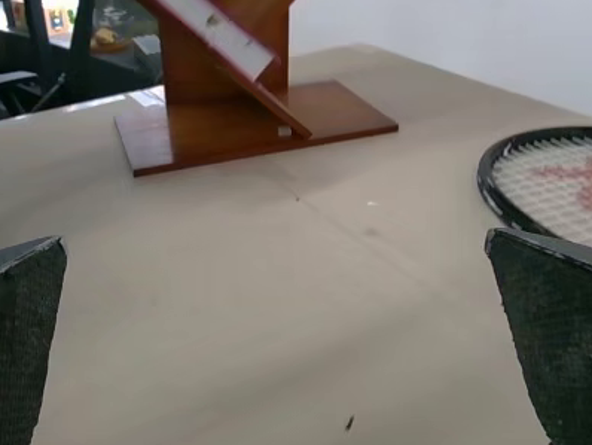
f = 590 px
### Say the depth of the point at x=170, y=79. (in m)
It's about 0.703 meters away.

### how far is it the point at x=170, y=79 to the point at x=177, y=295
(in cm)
approx 37.4 centimeters

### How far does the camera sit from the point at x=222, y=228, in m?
Roughly 0.491 meters.

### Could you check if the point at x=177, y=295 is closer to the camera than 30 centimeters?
No

